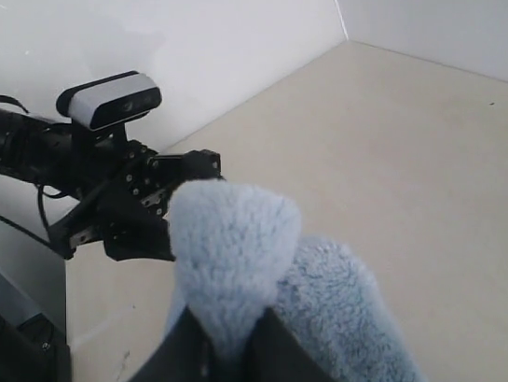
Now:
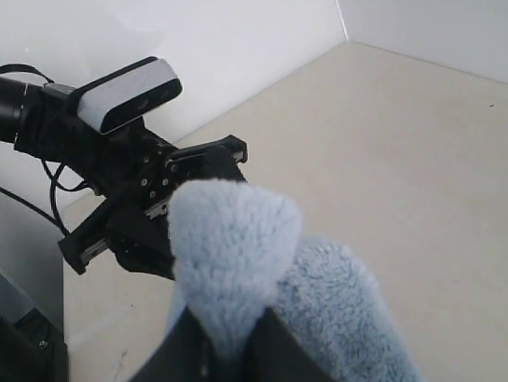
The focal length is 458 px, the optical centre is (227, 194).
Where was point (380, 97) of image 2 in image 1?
[380, 96]
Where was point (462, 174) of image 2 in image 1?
[463, 171]
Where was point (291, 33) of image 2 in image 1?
[290, 33]
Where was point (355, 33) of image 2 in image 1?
[354, 33]
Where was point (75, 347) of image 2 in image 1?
[78, 349]
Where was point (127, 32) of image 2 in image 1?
[126, 34]
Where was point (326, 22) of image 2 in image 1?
[325, 23]
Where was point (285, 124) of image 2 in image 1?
[285, 124]
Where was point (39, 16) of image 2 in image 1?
[39, 20]
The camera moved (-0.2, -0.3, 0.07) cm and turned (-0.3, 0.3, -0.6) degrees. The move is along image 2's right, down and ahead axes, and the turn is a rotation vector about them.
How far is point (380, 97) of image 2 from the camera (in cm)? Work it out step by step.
Same point in image 1: (380, 96)
Lens distortion: small
With the camera's turn undone = (380, 96) rotated by (0.3, -0.3, 0.6) degrees = (379, 95)
Shift in y = 95 - 97 = -2 px, too small to triangulate
Estimated depth: about 75.5 cm
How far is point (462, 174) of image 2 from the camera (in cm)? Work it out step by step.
Same point in image 1: (463, 171)
Lens distortion: small
With the camera's turn undone = (463, 171) rotated by (0.3, -0.3, 0.6) degrees = (460, 171)
Shift in y = 171 - 174 = -3 px, too small to triangulate
Estimated depth: about 54.5 cm
